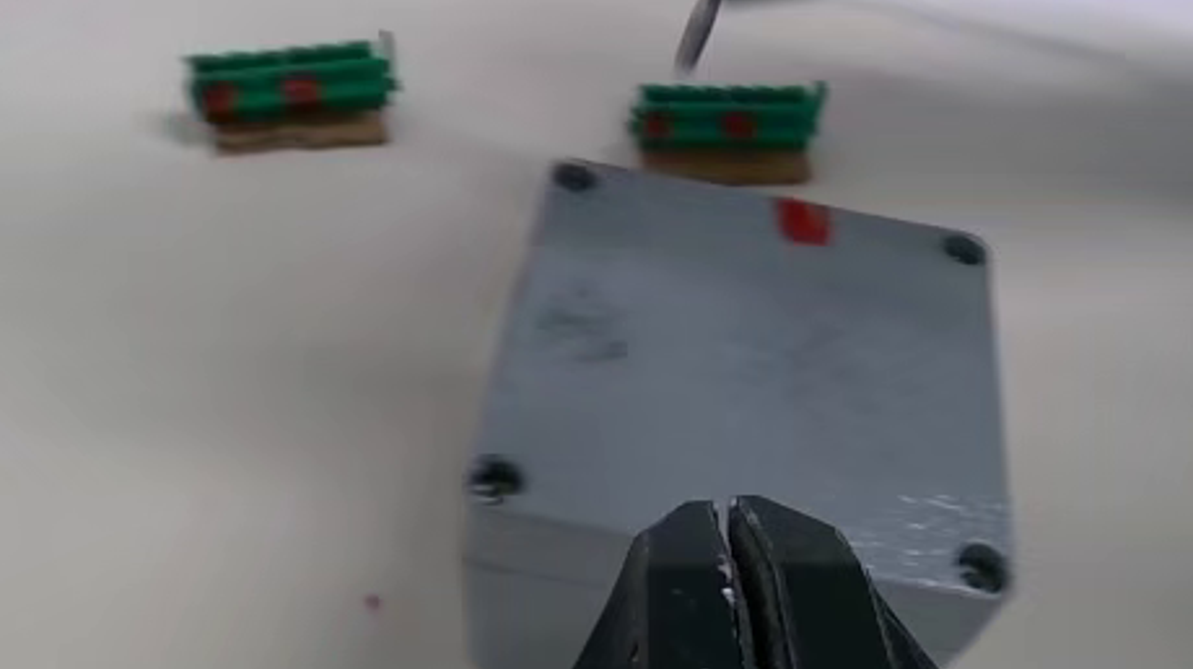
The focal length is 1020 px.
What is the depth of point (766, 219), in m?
0.156
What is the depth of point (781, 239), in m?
0.154
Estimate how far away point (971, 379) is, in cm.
14.4
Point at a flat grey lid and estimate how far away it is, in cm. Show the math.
Pixel: (745, 335)
Opposite edges: (478, 422), (1002, 422)
Span in the image = 1002 − 478 = 524 px
Real span ≈ 7.2 cm
Distance from the camera = focal length × real span / span in the image = 1020 × 7.2 / 524 = 14.0 cm
